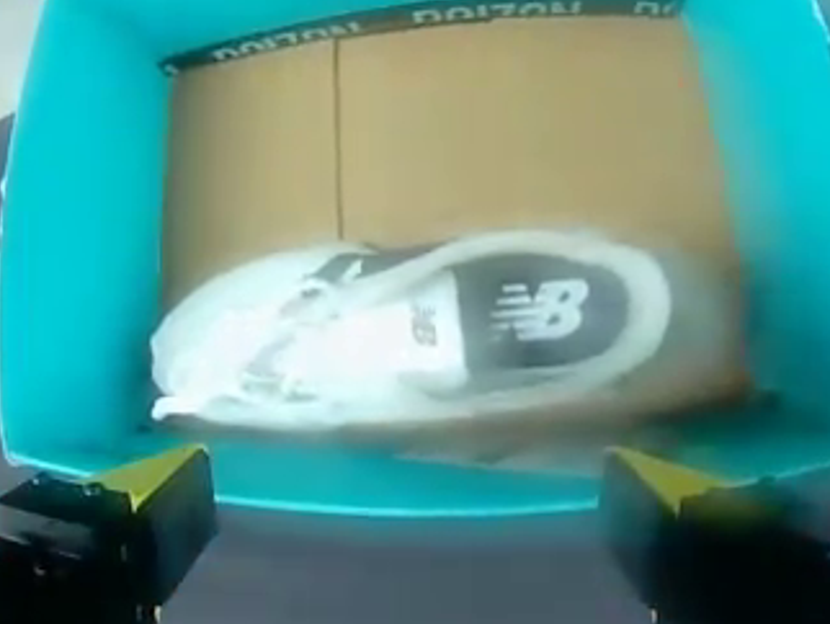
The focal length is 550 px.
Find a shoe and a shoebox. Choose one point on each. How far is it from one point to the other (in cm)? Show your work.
Shoe: at (501, 323), depth ≈ 23.3 cm
Shoebox: at (421, 52), depth ≈ 35.6 cm
Gap across the image ≈ 17.2 cm
Depth gap = 35.6 − 23.3 = 12.3 cm
Straight-line distance = √(gap across the image² + depth gap²) = √(17.2² + 12.3²) = 21.1 cm
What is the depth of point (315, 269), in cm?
25.8
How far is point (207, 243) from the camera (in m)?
0.361
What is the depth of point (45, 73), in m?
0.248
